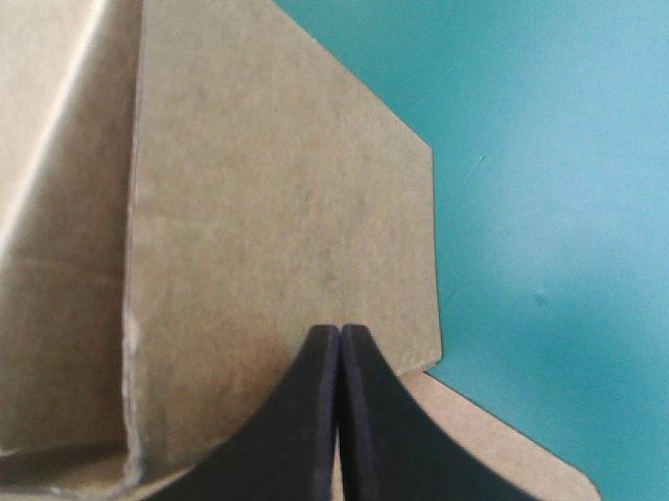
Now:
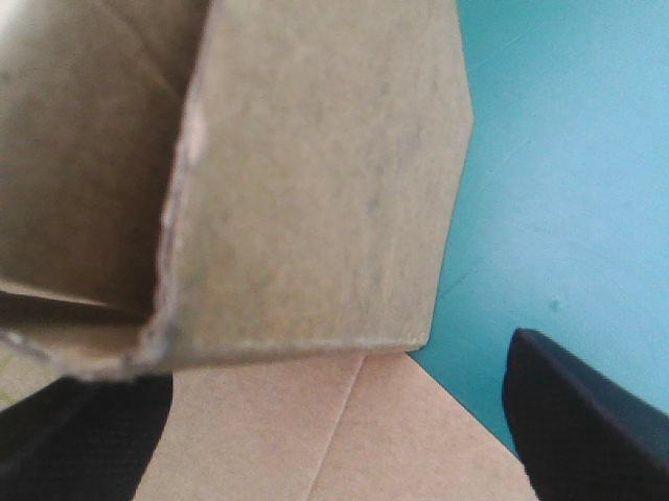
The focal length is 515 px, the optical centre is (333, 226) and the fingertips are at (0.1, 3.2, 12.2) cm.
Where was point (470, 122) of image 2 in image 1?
[427, 153]
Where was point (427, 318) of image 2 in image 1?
[432, 337]
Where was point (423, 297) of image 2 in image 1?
[421, 322]
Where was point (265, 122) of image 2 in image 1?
[189, 292]
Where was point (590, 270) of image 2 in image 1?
[568, 258]
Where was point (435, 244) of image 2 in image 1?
[419, 273]
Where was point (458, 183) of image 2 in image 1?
[431, 208]
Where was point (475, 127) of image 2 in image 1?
[436, 156]
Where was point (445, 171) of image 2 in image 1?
[409, 210]
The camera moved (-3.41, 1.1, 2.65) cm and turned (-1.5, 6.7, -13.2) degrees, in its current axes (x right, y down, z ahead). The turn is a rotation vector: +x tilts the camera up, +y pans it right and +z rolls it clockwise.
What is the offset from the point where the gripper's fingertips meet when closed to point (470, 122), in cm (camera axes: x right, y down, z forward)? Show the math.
In image 1: (427, 153)
Lens distortion: small
Corrected for the turn = (427, 153) rotated by (1.5, -6.7, 13.2) degrees = (382, 157)
Parallax in x = 382 - 470 = -88 px
Pixels from centre = 382 - 333 = 49 px
Depth = (focal length * move right - pixels from centre * move ahead) / parallax = (515 * (-3.41) - 49 * 2.65) / (-88) = (-1756.15 - 129.85) / (-88) = -1886 / (-88) = 21.4 cm
Right of the camera = (x - centre x) * depth / focal length = (470 - 333) * 21.4 / 515 = 5.7 cm
Down from the camera = (y - centre y) * depth / focal length = (122 - 226) * 21.4 / 515 = -4.3 cm
Offset = (right, down, depth) - fingertips = (5.7, -4.3, 21.4) - (0.1, 3.2, 12.2) = (5.6, -7.5, 9.2) cm
Between the fingers? no
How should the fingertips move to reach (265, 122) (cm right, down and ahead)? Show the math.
In image 1: (189, 292)
Lens distortion: small
Corrected for the turn = (189, 292) rotated by (1.5, -6.7, 13.2) degrees = (112, 238)
Parallax in x = 112 - 265 = -153 px
Pixels from centre = 112 - 333 = -221 px
Depth = (focal length * move right - pixels from centre * move ahead) / parallax = (515 * (-3.41) - (-221) * 2.65) / (-153) = (-1756.15 - (-585.65)) / (-153) = -1170.5 / (-153) = 7.7 cm
Right of the camera = (x - centre x) * depth / focal length = (265 - 333) * 7.7 / 515 = -1.0 cm
Down from the camera = (y - centre y) * depth / focal length = (122 - 226) * 7.7 / 515 = -1.6 cm
Offset = (right, down, depth) - fingertips = (-1.0, -1.6, 7.7) - (0.1, 3.2, 12.2) = (-1.1, -4.8, -4.5) cm
Between the fingers? no
